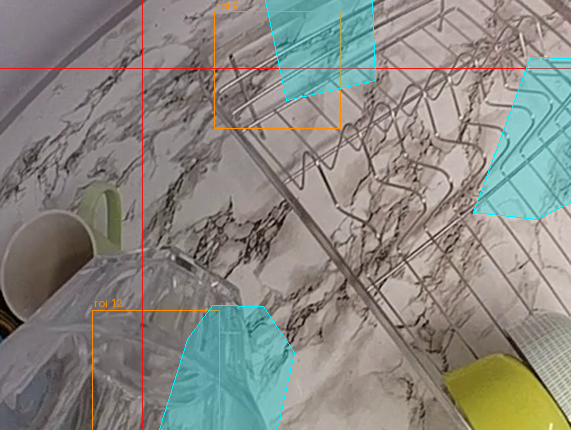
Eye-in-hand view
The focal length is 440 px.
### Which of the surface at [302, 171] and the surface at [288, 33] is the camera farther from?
Probably the surface at [288, 33].

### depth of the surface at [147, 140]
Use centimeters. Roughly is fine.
The depth is 41 cm.

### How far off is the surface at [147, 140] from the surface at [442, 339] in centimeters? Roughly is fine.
My estimate is 32 cm.

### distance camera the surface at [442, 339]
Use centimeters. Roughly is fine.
Somewhere near 33 cm.

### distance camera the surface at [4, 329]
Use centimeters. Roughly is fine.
Close to 31 cm.

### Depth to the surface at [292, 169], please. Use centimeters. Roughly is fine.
Its depth is about 39 cm.

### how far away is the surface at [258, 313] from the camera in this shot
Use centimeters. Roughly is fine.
It's roughly 35 cm from the lens.

